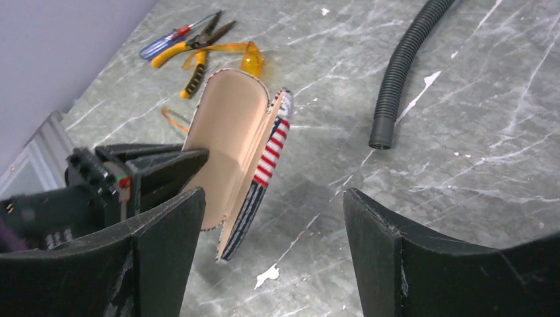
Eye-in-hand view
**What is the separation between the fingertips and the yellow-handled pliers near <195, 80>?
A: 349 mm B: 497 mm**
A

